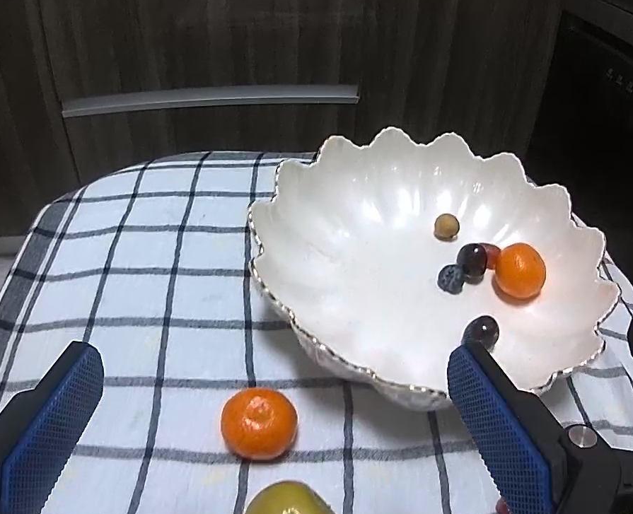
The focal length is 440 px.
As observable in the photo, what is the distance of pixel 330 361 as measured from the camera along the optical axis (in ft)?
0.762

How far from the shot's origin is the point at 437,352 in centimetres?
30.0

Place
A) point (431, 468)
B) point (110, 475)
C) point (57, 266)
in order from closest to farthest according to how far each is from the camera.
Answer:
point (110, 475)
point (431, 468)
point (57, 266)

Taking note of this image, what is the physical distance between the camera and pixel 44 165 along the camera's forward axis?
77.8 centimetres

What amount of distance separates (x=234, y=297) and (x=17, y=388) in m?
0.182

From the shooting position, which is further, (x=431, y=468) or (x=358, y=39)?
(x=358, y=39)

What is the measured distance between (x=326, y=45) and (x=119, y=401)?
2.215 ft

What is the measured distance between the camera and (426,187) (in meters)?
0.407

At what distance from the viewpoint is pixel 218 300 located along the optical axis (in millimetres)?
330

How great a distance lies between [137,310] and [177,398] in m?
0.083

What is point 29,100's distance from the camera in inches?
26.41

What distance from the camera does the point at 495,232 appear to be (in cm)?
38.3

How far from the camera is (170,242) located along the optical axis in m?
0.369

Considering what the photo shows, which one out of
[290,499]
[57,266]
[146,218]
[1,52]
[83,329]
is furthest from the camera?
[1,52]

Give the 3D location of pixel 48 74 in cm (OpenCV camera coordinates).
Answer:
(-49.7, -33.7, 64.8)

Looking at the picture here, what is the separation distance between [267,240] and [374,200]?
13.2cm

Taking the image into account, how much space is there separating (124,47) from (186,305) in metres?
0.574

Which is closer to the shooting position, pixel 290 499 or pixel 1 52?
pixel 290 499

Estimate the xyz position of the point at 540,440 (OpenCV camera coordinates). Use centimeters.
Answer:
(4.5, 3.6, 7.2)

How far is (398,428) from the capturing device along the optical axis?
0.263 m

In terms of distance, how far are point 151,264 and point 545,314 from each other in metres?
0.328

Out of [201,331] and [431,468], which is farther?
[201,331]

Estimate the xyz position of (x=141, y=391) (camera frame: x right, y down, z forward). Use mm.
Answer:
(-115, 92, 264)
